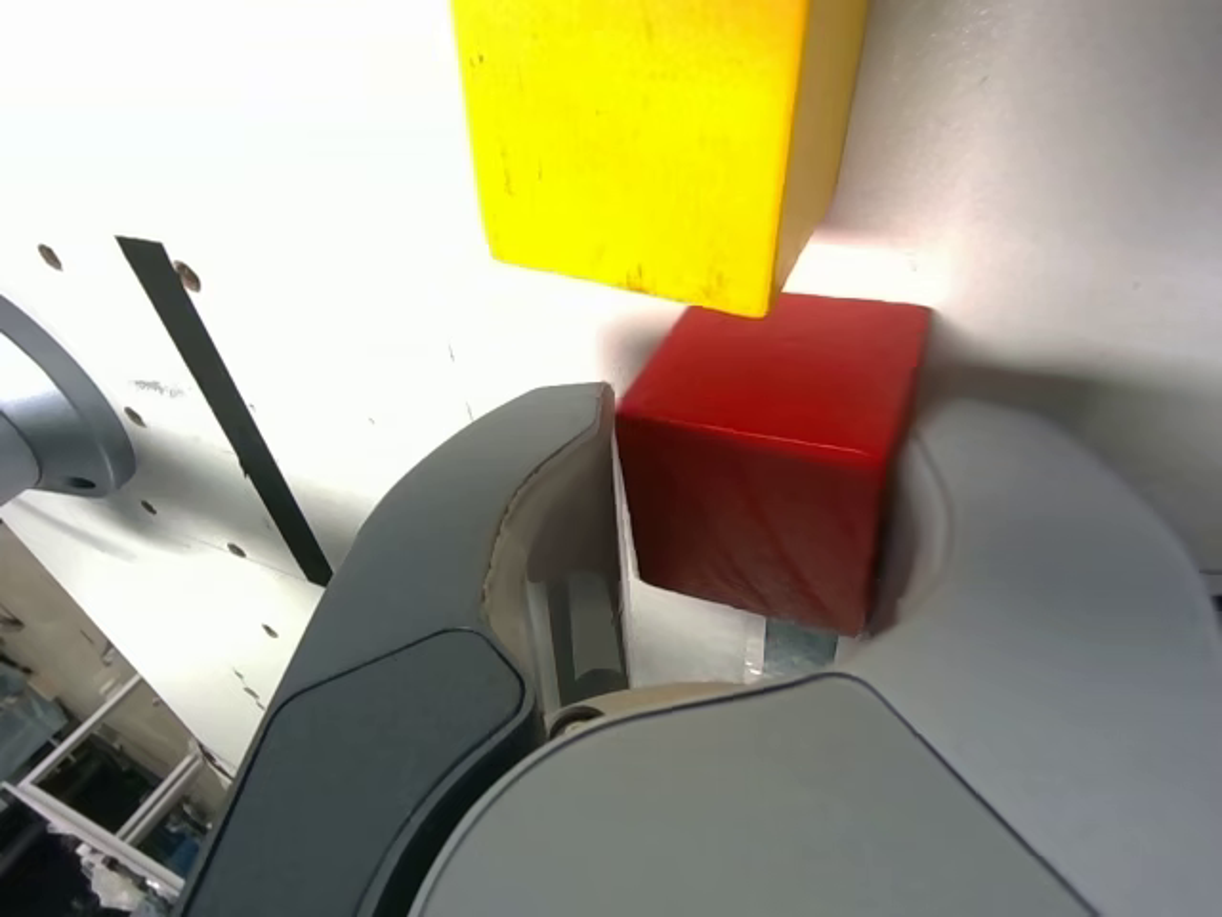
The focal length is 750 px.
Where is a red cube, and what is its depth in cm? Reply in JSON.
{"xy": [779, 459], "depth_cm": 10.0}
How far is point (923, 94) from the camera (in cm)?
10.4
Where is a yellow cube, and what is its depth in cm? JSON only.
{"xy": [650, 144], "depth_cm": 8.2}
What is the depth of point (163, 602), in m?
0.415
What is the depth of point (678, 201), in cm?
8.5
